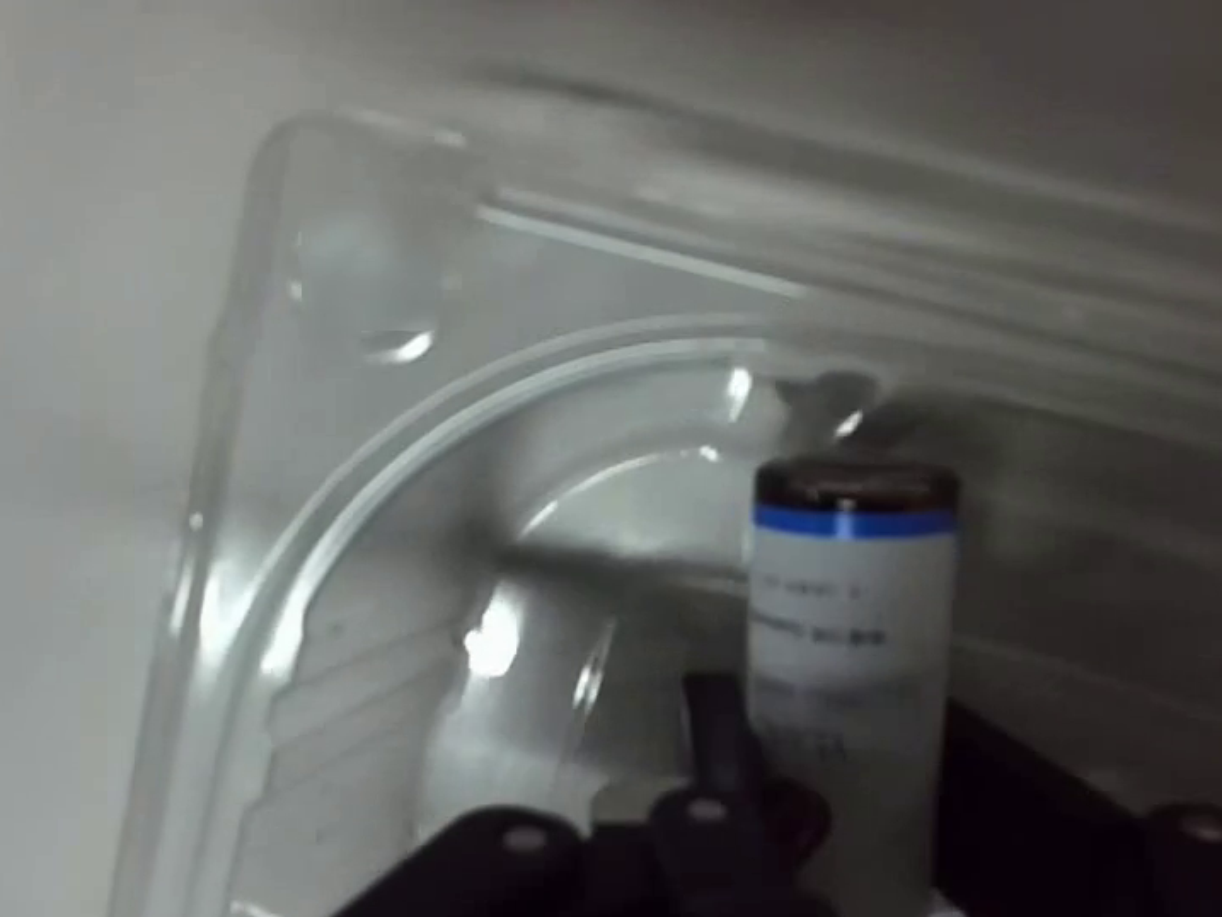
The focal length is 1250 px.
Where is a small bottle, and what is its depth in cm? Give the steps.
Position in the image: (851, 517)
Edge pixels: (750, 719), (941, 731)
Span in pixels = sqrt((941 - 750)^2 + (731 - 719)^2) = 191 px
Actual span ≈ 2.2 cm
Distance from the camera = focal length * actual span / span in pixels = 1250 * 2.2 / 191 = 14.4 cm
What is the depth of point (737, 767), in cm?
14.3
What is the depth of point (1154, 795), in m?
0.174
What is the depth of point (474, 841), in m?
0.119
